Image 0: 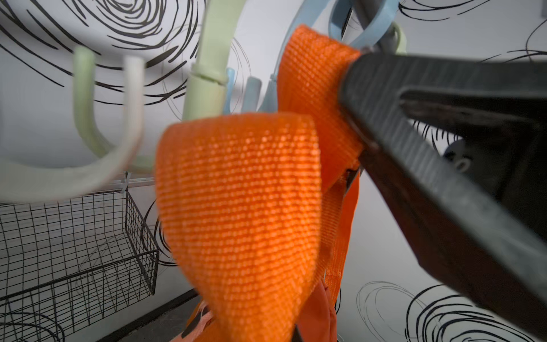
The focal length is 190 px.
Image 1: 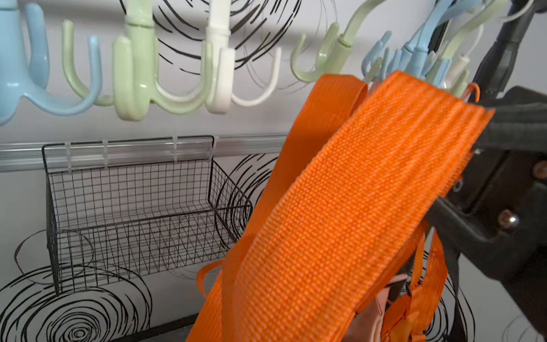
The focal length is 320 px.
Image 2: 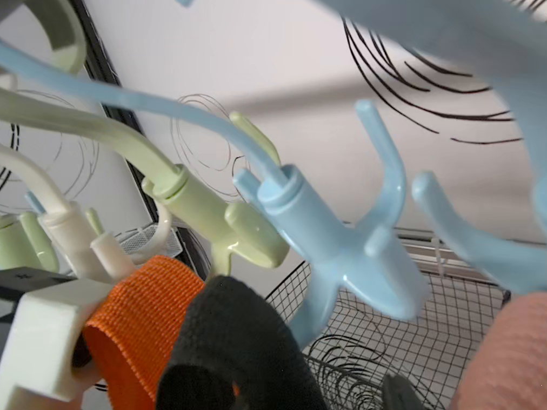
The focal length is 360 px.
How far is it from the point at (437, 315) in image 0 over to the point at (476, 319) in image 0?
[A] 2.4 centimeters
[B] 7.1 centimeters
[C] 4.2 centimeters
B
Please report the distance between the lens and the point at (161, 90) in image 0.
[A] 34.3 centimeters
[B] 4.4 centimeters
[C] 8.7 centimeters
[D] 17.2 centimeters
A
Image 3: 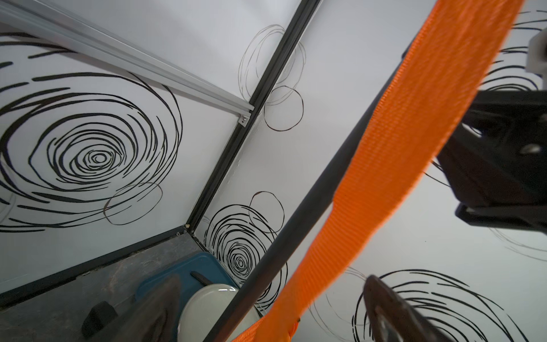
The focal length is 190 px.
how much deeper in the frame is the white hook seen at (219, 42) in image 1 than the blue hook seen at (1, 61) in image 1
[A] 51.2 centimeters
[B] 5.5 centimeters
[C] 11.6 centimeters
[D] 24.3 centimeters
B
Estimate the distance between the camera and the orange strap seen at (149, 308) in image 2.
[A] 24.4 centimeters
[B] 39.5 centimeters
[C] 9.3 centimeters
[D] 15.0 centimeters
D
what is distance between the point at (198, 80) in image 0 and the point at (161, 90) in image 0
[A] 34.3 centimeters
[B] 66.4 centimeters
A
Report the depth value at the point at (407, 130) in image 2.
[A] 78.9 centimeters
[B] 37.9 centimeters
B
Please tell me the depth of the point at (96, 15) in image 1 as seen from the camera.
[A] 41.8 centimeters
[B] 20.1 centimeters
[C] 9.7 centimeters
A
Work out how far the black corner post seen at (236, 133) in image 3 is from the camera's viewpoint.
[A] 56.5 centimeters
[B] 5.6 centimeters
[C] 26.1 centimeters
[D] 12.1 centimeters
A
